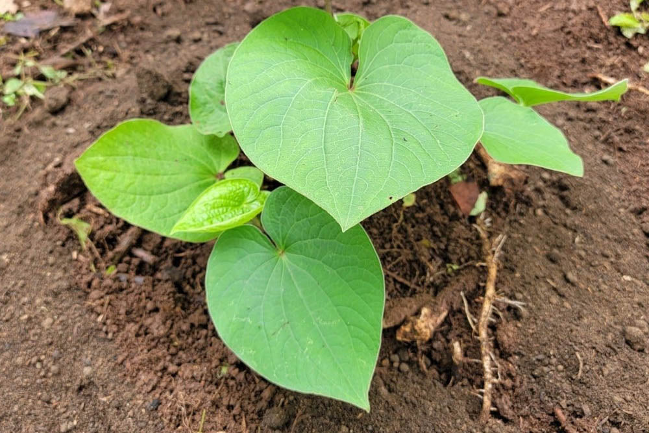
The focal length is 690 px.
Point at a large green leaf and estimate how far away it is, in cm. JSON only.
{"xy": [348, 116], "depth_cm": 36.4}
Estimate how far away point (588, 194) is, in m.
0.49
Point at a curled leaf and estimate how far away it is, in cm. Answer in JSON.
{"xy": [223, 207], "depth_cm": 41.3}
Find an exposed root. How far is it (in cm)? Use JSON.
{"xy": [487, 316], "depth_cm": 44.3}
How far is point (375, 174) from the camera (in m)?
0.34
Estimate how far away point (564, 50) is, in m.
0.57
